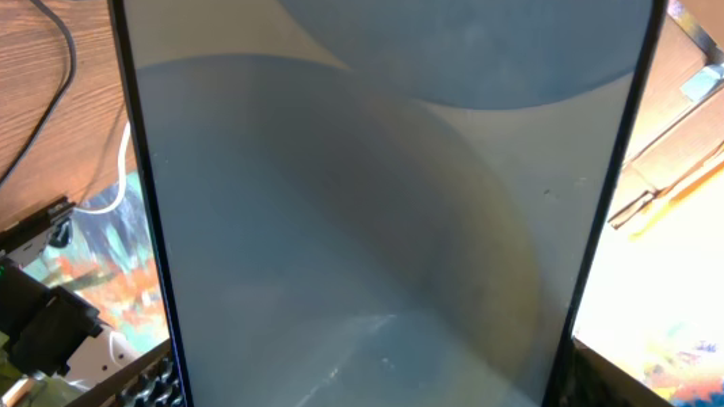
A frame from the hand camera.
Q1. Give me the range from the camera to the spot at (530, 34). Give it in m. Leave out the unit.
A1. 0.062

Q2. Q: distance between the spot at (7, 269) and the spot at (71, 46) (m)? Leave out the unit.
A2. 0.279

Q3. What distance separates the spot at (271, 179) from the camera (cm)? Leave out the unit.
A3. 6.9

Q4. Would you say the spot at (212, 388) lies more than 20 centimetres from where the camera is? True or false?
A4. false

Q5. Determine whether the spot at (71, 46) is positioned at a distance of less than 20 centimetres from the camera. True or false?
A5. false

